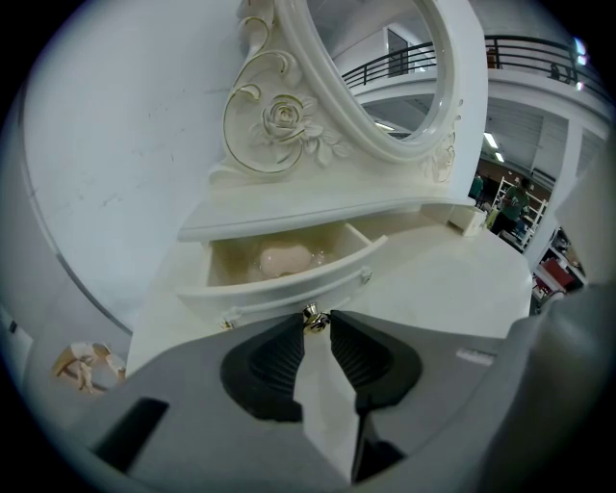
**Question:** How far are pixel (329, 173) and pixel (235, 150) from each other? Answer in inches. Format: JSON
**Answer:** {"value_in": 6.3}

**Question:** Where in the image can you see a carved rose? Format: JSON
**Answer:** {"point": [282, 117]}

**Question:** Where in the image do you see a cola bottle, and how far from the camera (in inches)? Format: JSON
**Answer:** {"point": null, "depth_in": null}

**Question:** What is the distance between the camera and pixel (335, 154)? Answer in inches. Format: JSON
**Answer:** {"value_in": 9.1}

